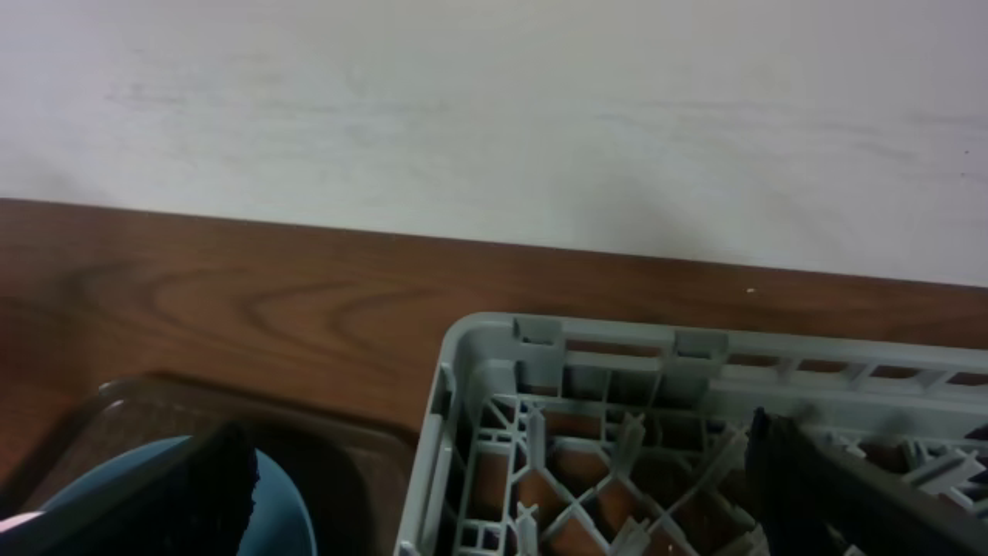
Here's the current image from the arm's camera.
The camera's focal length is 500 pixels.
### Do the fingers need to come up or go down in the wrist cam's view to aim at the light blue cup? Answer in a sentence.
In the wrist camera image, pointing straight at the light blue cup requires the gripper to move down.

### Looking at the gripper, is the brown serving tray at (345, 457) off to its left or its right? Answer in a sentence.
To center on the brown serving tray, the arm must translate left.

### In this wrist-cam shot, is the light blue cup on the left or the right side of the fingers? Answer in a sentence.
Aligning the TCP with the light blue cup requires a shift to the left.

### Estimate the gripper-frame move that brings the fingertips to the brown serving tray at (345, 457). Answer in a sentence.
The fingertips will meet the brown serving tray at (345, 457) after a gripper-frame move of 10.6 cm left, 19.8 cm down and 20.1 cm forward.

